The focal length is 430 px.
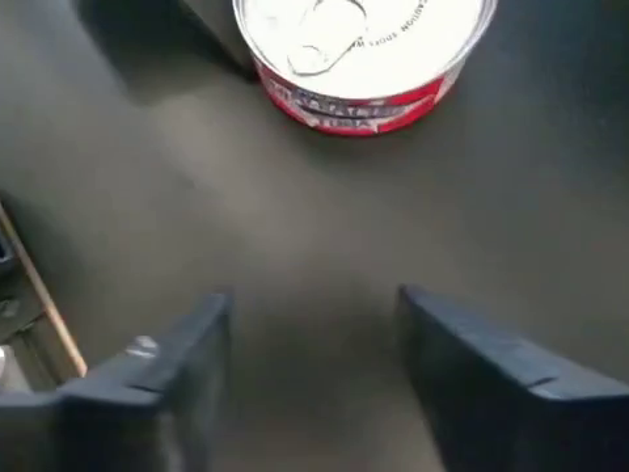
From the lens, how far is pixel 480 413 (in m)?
0.07

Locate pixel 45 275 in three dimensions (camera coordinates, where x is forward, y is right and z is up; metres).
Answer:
(0.161, -0.107, -0.016)

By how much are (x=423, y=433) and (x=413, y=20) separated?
136 millimetres

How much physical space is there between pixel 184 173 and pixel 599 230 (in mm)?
154

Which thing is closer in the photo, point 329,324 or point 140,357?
point 140,357

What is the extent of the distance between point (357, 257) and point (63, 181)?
12.4 centimetres

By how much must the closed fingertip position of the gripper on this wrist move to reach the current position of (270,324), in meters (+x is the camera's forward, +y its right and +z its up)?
(0.044, -0.019, -0.013)

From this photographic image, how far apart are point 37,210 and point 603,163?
0.715 ft

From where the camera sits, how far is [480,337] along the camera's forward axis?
0.250 feet

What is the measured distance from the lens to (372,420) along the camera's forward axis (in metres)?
0.15

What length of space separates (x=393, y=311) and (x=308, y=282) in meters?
0.03

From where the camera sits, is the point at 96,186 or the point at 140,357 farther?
the point at 96,186

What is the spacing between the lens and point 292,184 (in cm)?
16.4

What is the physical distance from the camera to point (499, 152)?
0.16 meters

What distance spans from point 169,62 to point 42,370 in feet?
0.44

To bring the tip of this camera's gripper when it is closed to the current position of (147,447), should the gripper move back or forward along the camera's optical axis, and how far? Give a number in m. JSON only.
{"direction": "back", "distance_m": 0.058}

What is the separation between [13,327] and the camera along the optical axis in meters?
0.15

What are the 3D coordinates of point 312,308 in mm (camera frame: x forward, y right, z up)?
(154, -1, -26)

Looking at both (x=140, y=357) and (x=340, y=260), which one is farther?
(x=340, y=260)

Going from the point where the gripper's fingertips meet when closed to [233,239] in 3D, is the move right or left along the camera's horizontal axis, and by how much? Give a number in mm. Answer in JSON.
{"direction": "left", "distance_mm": 34}

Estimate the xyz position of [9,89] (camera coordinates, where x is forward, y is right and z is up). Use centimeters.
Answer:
(18.0, -13.6, 6.5)

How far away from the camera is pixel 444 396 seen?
0.08 meters

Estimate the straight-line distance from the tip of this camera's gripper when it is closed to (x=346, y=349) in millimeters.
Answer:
47

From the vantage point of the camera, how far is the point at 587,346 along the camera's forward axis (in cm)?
14.7

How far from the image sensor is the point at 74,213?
0.544 feet
